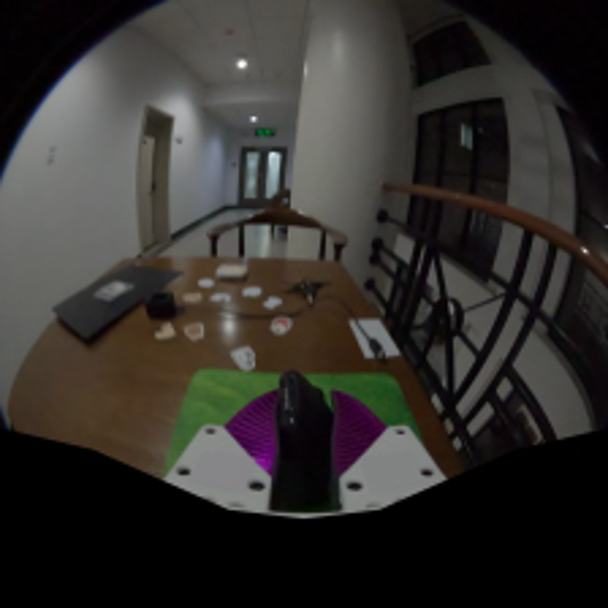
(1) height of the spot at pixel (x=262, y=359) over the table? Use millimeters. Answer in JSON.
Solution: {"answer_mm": 0}
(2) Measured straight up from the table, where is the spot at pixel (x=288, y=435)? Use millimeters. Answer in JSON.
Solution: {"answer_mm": 106}
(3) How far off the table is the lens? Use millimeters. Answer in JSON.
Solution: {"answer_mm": 217}
